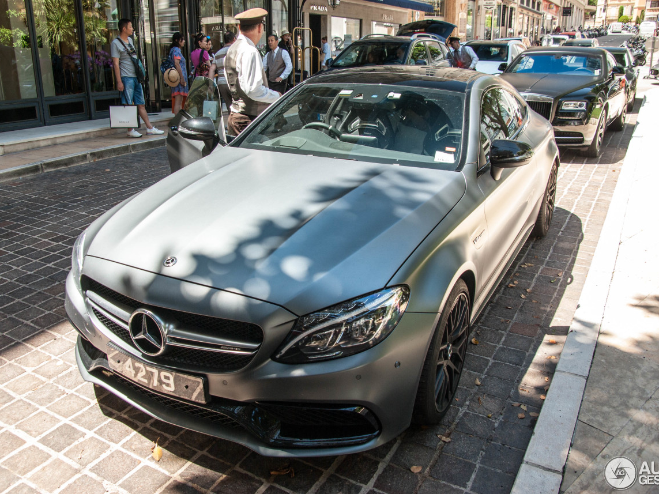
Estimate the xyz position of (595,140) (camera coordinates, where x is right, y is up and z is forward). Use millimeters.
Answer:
(4237, 1701, 9205)

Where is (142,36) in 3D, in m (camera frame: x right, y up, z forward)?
(-4.37, 4.92, 13.28)

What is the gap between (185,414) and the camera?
8.25 ft

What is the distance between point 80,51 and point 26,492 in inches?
436

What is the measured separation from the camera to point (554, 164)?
5611mm

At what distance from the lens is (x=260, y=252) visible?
2556 millimetres

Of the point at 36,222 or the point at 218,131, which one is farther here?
the point at 36,222

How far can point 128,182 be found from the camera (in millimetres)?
7776

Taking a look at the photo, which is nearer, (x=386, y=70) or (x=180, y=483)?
(x=180, y=483)

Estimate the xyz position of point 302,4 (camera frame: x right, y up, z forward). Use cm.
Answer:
(-94, 843, 1992)

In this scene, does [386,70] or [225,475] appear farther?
[386,70]

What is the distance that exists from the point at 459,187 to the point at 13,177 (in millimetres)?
7038

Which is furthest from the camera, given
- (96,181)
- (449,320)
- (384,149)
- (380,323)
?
(96,181)

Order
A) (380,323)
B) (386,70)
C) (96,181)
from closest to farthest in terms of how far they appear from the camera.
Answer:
(380,323) → (386,70) → (96,181)

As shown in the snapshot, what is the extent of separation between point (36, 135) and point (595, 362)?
31.8ft

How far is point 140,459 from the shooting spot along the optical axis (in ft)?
9.01

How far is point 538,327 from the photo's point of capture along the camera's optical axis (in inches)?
160

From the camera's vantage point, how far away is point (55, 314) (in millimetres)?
4100

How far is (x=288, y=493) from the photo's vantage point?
258cm

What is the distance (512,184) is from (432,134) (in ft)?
2.47

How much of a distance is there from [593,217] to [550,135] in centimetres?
143

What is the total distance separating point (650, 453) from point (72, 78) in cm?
1204

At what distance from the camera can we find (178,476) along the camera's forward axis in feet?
8.70
